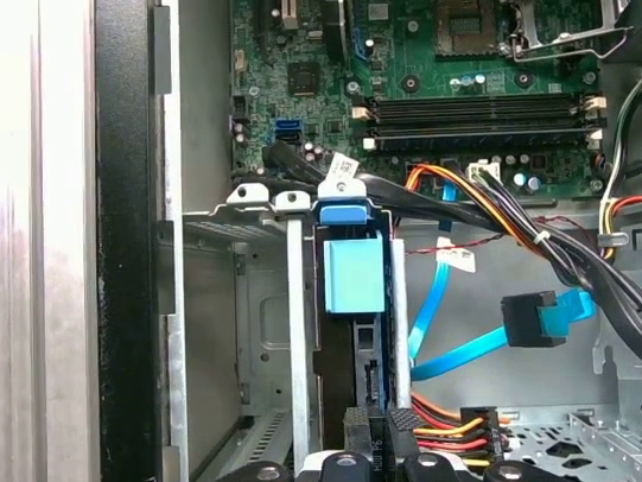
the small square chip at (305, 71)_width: 2.2 centimeters
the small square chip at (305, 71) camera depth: 31.6 centimeters
